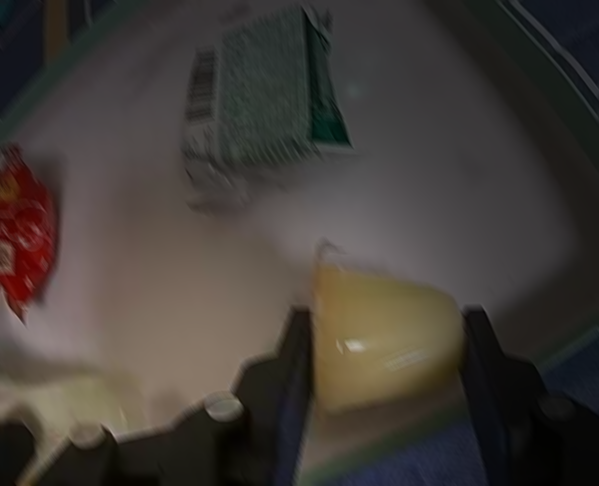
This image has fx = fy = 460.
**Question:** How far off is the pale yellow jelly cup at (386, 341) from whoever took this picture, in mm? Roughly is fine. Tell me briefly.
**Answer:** Estimated at 105 mm.

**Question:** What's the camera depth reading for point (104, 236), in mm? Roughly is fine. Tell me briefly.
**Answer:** Estimated at 210 mm.

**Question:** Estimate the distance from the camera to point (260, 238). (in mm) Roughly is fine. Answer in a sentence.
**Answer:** Point (260, 238) sits about 174 mm away.

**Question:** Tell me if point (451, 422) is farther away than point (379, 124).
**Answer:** No

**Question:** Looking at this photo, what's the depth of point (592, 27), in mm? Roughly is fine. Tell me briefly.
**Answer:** Maybe 135 mm.

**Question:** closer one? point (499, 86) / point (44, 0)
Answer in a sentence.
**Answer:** The closer one is point (499, 86).

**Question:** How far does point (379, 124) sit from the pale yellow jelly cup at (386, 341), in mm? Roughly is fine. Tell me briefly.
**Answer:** approx 89 mm

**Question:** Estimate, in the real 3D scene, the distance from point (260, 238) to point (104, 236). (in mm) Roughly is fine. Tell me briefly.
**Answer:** Best guess: 89 mm.

